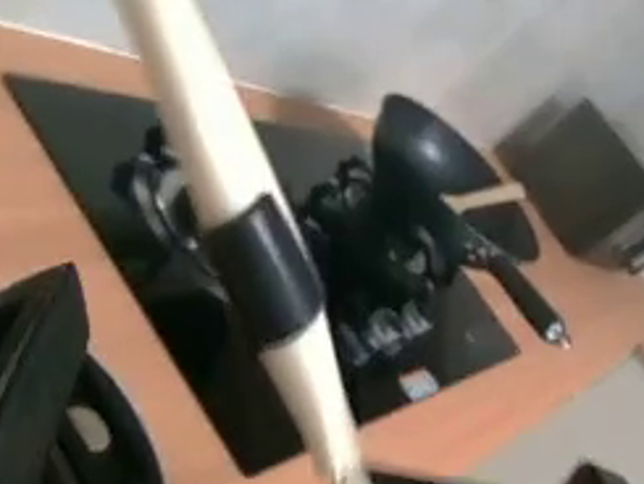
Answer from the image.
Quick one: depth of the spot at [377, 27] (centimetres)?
120.4 centimeters
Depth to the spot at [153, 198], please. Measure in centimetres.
77.0 centimeters
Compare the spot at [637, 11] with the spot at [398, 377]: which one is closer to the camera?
The spot at [398, 377]
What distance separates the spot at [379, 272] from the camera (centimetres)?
97.3 centimeters
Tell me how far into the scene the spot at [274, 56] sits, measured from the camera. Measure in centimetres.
111.8 centimeters
